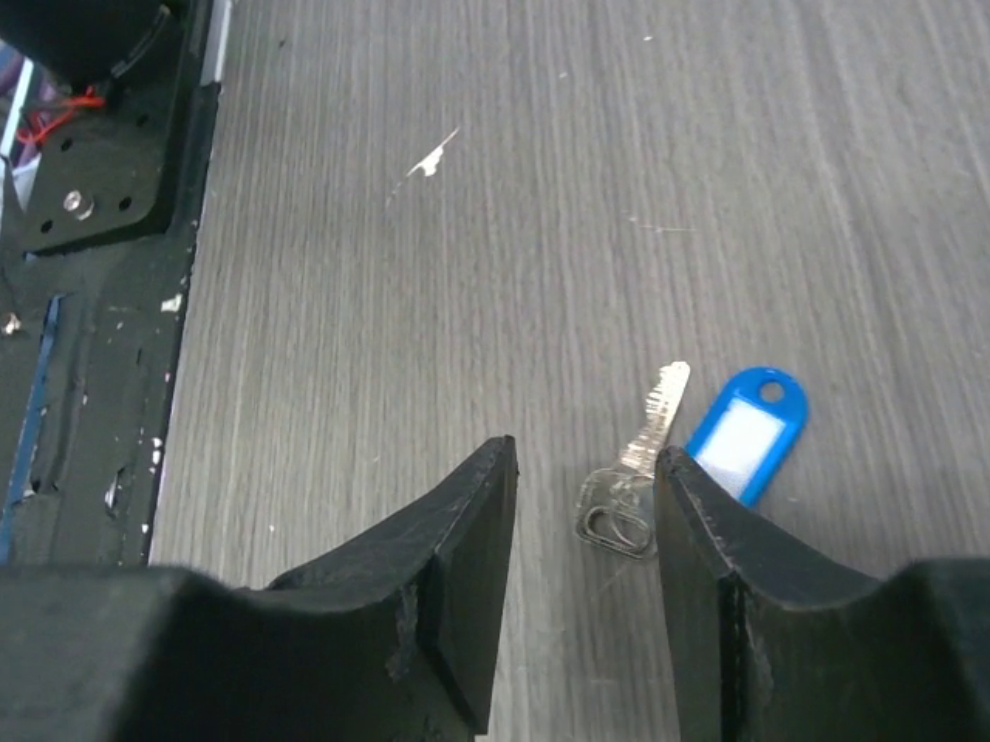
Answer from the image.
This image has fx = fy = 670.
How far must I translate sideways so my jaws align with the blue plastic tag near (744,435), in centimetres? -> 4.0 centimetres right
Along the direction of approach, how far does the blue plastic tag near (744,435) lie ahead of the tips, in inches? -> 0.5 inches
